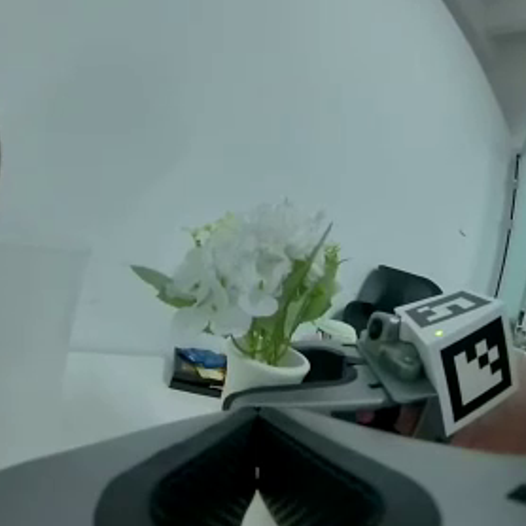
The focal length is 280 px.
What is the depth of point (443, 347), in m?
0.144
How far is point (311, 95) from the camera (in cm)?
64.8
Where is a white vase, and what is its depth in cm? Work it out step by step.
Pixel: (246, 373)
Endpoints: (228, 368), (305, 375)
Apparent size = sqrt((305 - 228)^2 + (375 - 368)^2) = 77 px
True size: about 4.9 cm
Depth = focal length * true size / apparent size = 280 * 4.9 / 77 = 17.8 cm
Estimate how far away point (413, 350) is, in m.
0.176
